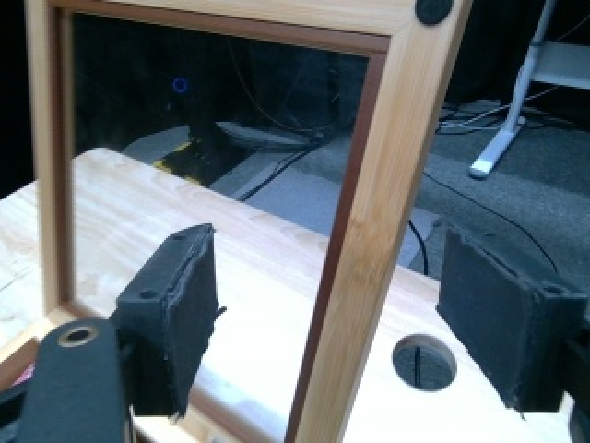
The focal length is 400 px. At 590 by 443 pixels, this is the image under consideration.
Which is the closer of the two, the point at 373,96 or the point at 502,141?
the point at 373,96

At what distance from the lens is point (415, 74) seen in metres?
0.122

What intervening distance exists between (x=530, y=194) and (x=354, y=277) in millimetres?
1539

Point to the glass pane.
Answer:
(209,157)

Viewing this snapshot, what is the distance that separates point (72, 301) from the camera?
27.6cm

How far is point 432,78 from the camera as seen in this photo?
120mm

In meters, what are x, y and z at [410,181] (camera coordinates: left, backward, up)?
(-0.038, -0.131, 0.013)

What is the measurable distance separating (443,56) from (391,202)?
0.047m

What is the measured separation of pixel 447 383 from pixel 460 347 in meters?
0.034

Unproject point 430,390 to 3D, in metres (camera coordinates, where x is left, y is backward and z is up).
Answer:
(-0.103, -0.304, -0.128)

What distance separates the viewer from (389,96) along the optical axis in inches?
5.02

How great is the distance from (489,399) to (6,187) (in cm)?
126.4

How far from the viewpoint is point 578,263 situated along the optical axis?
47.20 inches

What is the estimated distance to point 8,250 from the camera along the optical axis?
451 millimetres

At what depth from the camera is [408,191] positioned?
13.2 centimetres

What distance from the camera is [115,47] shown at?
0.666 ft

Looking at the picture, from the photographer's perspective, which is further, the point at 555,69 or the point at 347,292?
the point at 555,69

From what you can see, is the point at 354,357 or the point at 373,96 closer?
the point at 373,96
